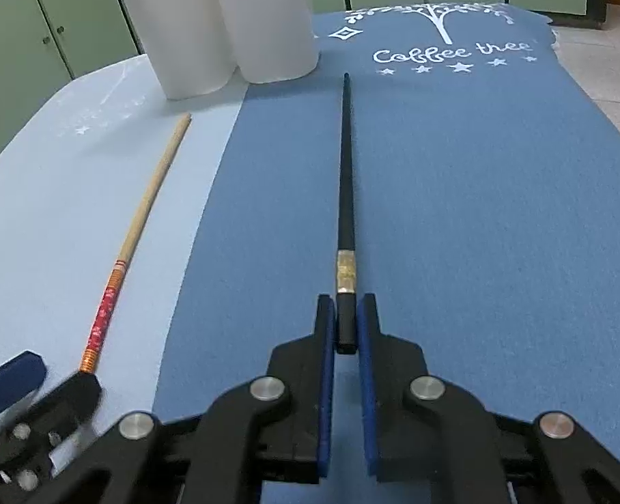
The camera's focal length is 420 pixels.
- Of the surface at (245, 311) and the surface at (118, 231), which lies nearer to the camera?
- the surface at (245, 311)
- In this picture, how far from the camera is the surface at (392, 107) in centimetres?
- ~25.6 cm
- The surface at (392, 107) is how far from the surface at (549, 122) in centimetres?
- ~10.2 cm
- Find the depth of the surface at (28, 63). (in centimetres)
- ~119.7 cm
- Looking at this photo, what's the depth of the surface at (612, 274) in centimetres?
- ~14.3 cm
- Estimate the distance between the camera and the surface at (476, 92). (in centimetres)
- ~25.0 cm
